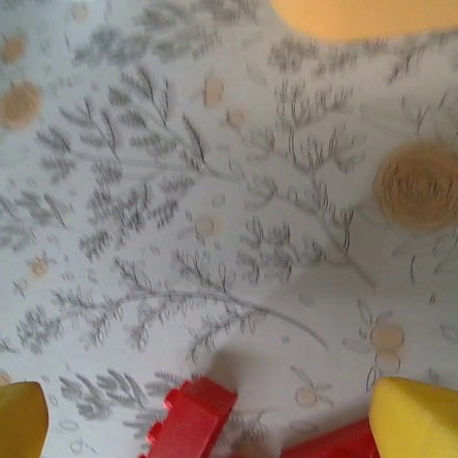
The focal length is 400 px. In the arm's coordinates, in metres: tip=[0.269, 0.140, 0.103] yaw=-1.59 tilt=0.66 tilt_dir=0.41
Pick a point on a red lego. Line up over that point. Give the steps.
Red lego: at (182, 440)
Where the gripper would land: (270, 356)
Offset right in the image ≈ -0.031 m
Offset up in the image ≈ -0.030 m
Image right, in the arm's axes = (cos(yaw), sin(yaw)) = (cos(-1.59), sin(-1.59)) = (-0.019, -1.000)
Image up, in the arm's axes = (-sin(yaw), cos(yaw)) = (1.000, -0.019)
Move = offset right * image right + offset up * image up = -0.031 * (-0.019, -1.000) + (-0.030) * (1.000, -0.019) = (-0.029, 0.032) m
New position = tip + move = (0.269, 0.140) + (-0.029, 0.032) = (0.240, 0.172) m
Distance to move = sqrt((-0.029)^2 + 0.032^2) = 0.043 m
Lined up before moving (within 0.02 m)? 0.043 >= 0.02, so no
